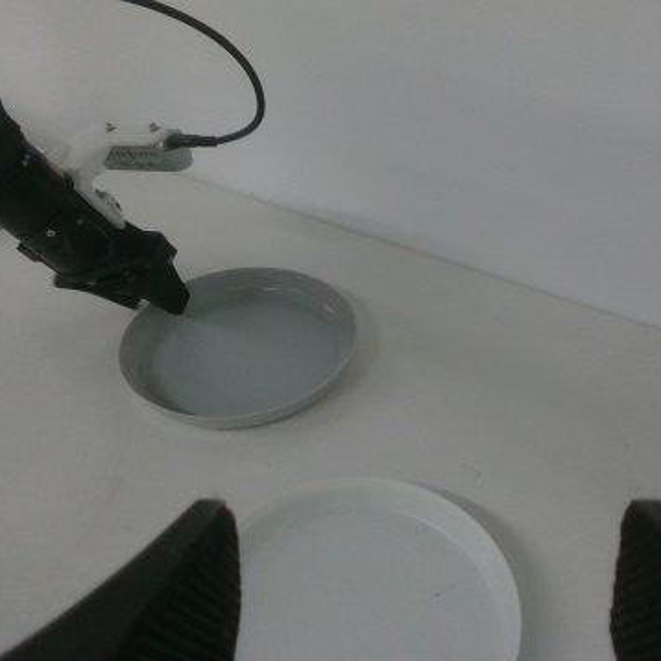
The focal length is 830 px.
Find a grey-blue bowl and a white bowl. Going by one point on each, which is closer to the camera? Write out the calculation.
Grey-blue bowl: pixel (239, 348), depth ≈ 65.6 cm
White bowl: pixel (370, 573), depth ≈ 51.2 cm
Compare the depths: 51.2 < 65.6
Answer: white bowl
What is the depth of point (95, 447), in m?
0.592
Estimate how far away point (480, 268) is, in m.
0.763
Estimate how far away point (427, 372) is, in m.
0.642
